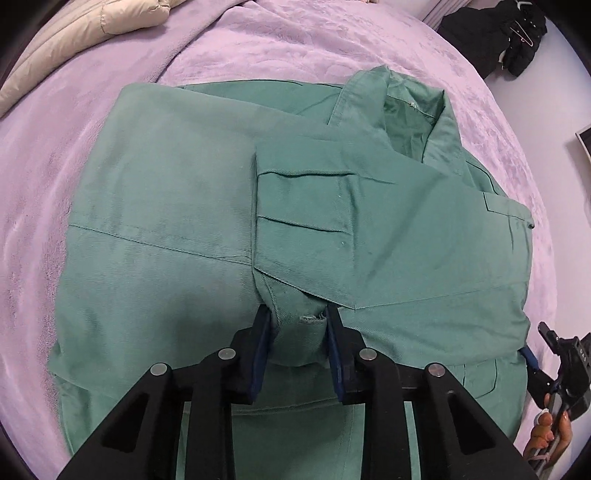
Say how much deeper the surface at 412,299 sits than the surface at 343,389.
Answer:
Roughly 7.7 cm.
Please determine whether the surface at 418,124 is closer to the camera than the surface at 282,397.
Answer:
No.
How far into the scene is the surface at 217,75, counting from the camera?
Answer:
Roughly 15.1 cm.
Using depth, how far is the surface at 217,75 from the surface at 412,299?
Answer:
Roughly 24.6 cm.
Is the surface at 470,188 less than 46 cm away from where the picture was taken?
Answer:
Yes.
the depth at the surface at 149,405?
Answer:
Roughly 4.7 cm.
